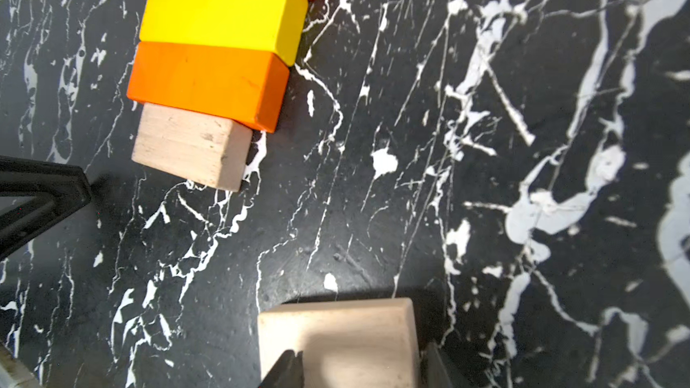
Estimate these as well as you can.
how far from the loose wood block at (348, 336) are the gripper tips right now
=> The separation between the fingertips and the loose wood block at (348, 336) measures 13 mm.
